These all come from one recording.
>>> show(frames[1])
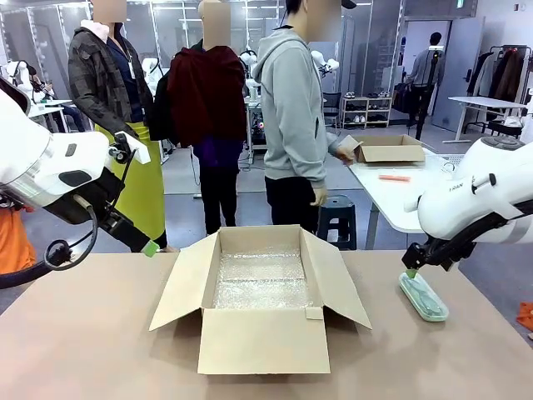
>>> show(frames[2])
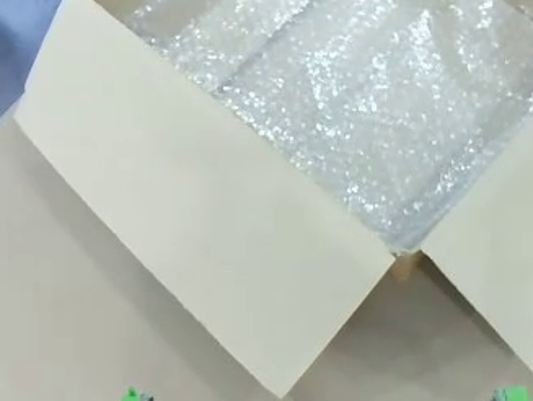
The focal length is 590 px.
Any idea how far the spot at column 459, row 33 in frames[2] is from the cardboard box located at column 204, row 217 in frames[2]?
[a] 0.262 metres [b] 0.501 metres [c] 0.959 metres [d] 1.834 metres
a
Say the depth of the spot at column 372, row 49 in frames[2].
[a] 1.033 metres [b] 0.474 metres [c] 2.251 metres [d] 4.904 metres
b
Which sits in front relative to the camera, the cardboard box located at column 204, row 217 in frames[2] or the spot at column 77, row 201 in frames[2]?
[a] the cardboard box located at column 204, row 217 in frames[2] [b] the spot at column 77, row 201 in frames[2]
a
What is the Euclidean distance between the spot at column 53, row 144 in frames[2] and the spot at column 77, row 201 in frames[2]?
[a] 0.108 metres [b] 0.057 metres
b
